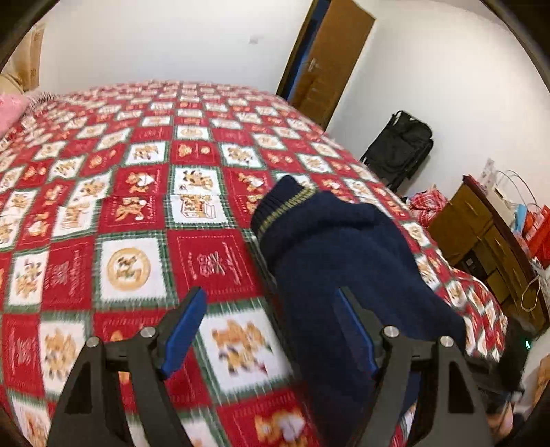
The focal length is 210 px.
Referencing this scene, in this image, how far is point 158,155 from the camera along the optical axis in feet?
1.08

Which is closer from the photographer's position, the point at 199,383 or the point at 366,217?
the point at 199,383

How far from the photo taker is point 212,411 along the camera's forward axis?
0.408 feet

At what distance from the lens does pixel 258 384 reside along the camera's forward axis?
0.15 metres

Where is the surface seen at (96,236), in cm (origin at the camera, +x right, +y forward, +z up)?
(-21.0, 19.3, -0.2)

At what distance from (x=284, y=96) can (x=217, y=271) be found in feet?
7.93

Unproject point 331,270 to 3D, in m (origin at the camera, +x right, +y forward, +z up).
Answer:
(0.057, 0.182, -0.032)

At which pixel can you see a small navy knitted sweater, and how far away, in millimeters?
(330, 254), 190 millimeters

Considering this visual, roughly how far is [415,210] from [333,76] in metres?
1.72

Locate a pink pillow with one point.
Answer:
(10,110)

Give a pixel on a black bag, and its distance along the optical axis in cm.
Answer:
(402, 148), 153.8 cm

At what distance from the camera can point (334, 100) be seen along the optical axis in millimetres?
2023

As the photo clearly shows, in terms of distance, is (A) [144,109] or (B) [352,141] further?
(B) [352,141]

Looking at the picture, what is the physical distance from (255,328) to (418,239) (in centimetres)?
43.8

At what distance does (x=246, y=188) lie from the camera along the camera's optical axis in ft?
1.11

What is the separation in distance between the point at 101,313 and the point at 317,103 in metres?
2.39

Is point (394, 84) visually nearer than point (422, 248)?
No

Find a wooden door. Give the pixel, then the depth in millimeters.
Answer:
[330, 58], 1600 millimeters

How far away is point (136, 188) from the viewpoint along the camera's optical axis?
0.26 metres

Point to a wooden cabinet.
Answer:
(481,234)

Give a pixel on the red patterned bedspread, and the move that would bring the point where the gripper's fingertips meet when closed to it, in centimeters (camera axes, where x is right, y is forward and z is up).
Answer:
[138, 206], offset (-17.7, 11.3, 7.2)

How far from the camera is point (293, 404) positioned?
0.15 m

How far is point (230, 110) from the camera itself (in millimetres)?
624
